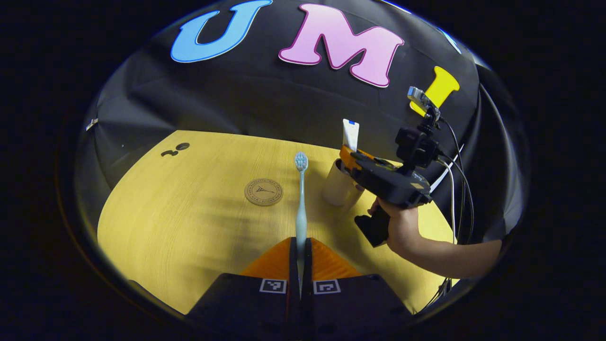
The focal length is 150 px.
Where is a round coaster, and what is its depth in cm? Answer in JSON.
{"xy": [263, 192], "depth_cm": 33.8}
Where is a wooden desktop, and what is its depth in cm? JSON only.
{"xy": [190, 222], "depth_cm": 21.8}
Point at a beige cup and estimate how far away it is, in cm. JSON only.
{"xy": [336, 184], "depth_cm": 31.9}
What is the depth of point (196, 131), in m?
0.47
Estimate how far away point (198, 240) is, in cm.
19.6
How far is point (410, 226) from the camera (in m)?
0.15
